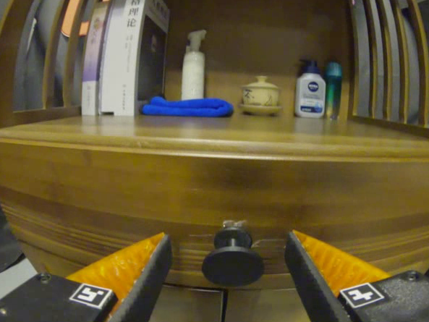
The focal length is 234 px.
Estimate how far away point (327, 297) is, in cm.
6.9
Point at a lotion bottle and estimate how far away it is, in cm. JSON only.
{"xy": [310, 92], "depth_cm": 44.4}
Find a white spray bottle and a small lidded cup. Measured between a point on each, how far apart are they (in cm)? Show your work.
White spray bottle: at (195, 68), depth ≈ 42.6 cm
Small lidded cup: at (261, 94), depth ≈ 40.5 cm
Difference in the image plane ≈ 14.2 cm
Depth difference = 42.6 - 40.5 = 2.1 cm
Straight-line distance = sqrt(difference in the image plane^2 + depth difference^2) = sqrt(14.2^2 + 2.1^2) = 14.4 cm
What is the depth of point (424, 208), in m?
0.151
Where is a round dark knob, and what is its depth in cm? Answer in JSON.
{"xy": [233, 259], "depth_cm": 11.6}
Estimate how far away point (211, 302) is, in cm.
17.0
